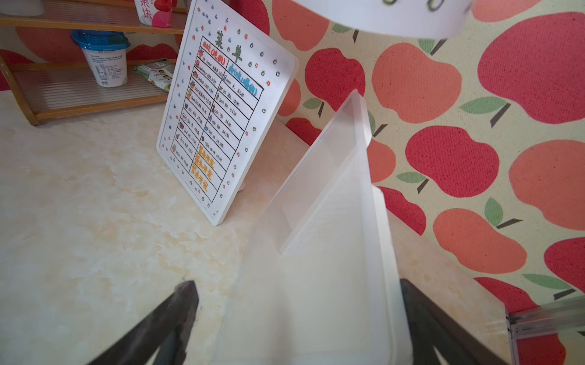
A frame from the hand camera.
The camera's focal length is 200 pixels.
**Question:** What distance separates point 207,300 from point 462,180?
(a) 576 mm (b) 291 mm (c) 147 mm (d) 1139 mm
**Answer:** (a)

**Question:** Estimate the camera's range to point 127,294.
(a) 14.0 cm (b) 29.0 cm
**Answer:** (b)

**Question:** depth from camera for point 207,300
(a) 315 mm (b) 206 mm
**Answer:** (a)

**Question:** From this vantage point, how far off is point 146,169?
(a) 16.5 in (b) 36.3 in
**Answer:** (a)

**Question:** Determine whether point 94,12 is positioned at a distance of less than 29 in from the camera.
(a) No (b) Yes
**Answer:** (b)

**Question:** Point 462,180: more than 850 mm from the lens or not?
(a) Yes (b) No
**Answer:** (b)

